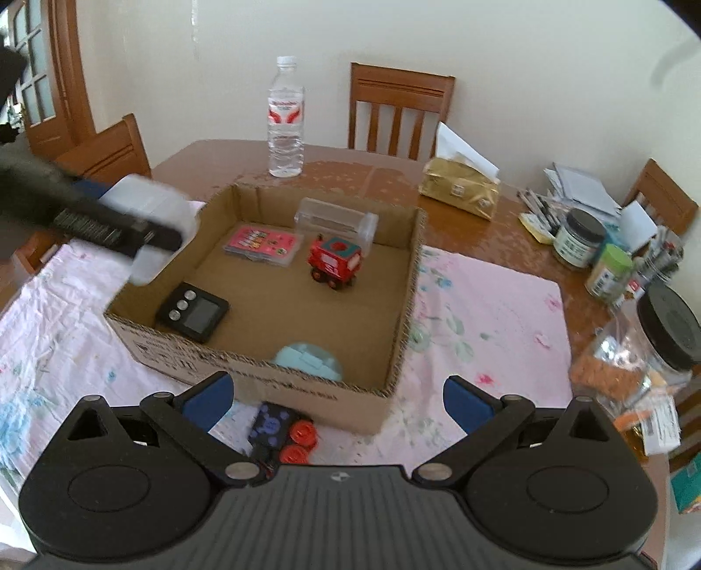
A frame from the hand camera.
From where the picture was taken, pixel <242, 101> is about 121.6 centimetres away.
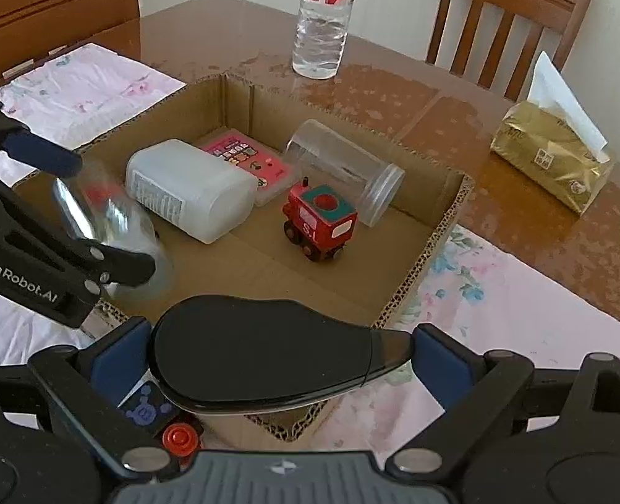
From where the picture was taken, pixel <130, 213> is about 22.2 centimetres away.
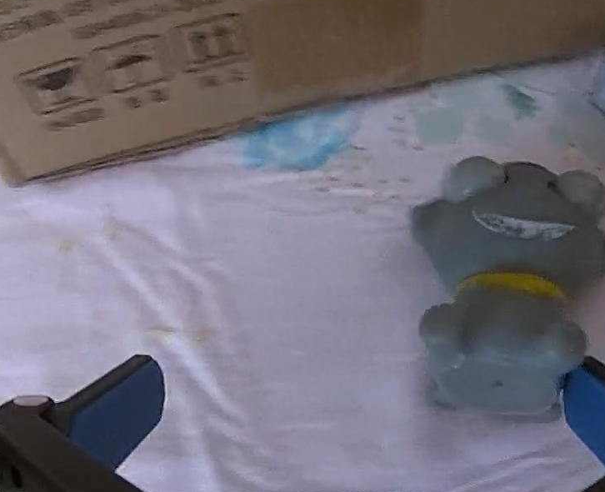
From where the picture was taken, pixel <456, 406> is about 16.4 centimetres away.
